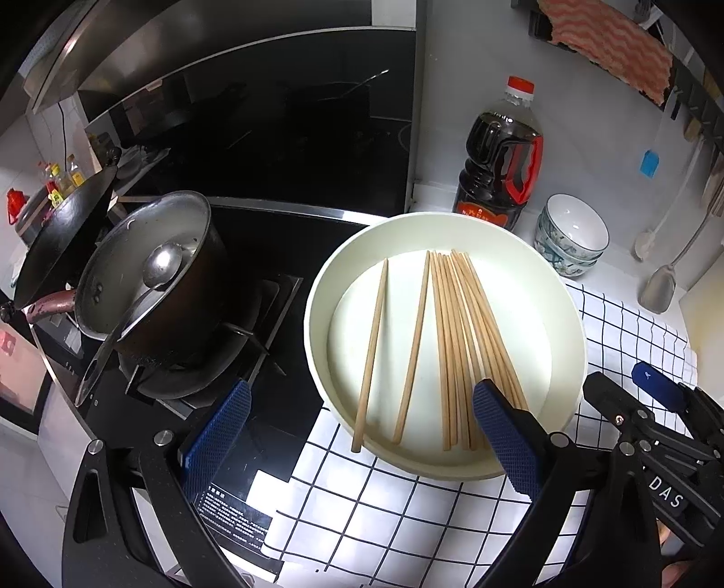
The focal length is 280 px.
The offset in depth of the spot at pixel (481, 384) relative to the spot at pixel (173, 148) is -29.9 centimetres.
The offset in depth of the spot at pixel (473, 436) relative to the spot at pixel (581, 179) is -7.8 centimetres.
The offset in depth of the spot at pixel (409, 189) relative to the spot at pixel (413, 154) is 5.1 centimetres.
